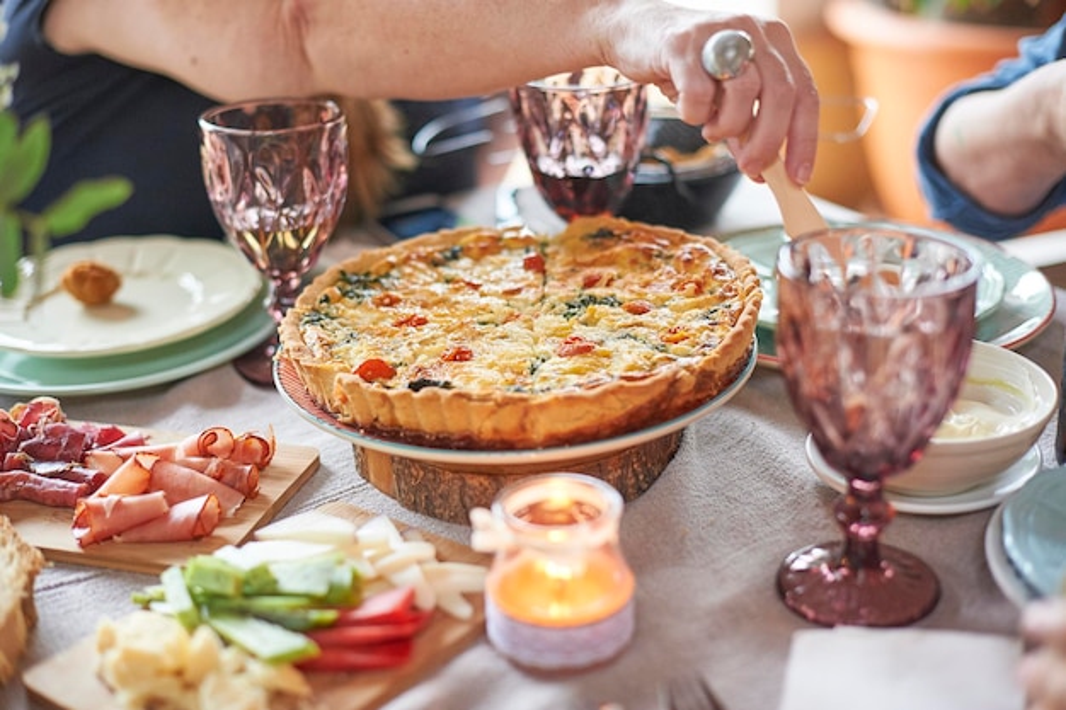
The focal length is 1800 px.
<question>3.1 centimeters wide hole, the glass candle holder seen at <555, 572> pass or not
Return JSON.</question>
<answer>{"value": false}</answer>
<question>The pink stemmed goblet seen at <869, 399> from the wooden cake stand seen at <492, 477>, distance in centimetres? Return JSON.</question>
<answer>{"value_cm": 21.9}</answer>
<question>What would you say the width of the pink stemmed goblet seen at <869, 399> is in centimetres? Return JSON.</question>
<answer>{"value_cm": 7.2}</answer>
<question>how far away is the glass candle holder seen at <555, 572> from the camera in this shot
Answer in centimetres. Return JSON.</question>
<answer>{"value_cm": 81.8}</answer>
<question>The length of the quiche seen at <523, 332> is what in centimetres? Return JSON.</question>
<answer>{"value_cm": 26.4}</answer>
